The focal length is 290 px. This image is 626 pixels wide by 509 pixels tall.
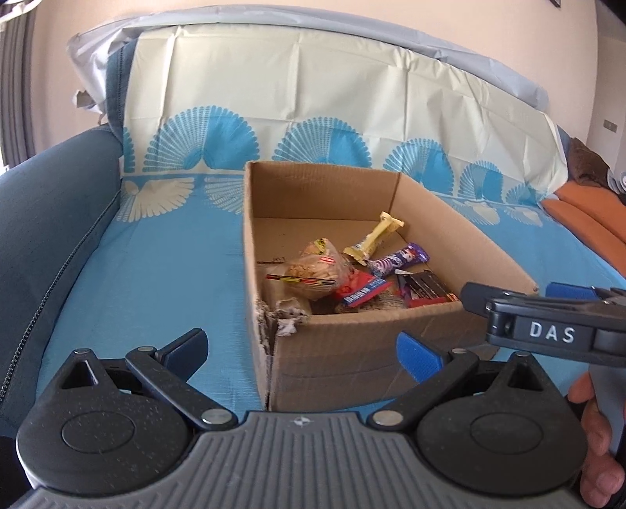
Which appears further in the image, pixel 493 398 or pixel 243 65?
pixel 243 65

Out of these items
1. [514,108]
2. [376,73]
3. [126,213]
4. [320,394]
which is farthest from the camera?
[514,108]

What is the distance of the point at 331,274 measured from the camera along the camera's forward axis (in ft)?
0.87

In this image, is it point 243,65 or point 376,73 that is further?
point 376,73

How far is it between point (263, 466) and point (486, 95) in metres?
1.13

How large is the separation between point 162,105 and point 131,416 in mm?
693

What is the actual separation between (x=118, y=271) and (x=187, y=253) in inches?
4.56

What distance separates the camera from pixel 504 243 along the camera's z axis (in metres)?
0.61

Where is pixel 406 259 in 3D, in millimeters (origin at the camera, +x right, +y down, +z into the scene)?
(151, -4, 411)

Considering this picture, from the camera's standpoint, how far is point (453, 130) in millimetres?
759

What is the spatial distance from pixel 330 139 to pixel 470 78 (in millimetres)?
576

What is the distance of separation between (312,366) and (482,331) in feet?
0.53

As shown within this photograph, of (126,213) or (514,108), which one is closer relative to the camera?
(126,213)

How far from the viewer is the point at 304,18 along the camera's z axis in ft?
1.82

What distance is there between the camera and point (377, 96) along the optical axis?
673 mm

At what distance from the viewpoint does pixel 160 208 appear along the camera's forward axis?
543mm

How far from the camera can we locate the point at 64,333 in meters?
0.26

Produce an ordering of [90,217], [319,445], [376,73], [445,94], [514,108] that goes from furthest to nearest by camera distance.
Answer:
[514,108] → [445,94] → [376,73] → [90,217] → [319,445]

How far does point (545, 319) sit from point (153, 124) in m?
0.72

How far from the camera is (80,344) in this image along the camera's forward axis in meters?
0.26

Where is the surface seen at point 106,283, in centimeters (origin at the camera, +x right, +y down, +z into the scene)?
(-28.7, 3.1, 35.1)

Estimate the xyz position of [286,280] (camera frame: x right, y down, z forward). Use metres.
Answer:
(-0.017, 0.018, 0.281)

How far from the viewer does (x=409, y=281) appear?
36.1cm
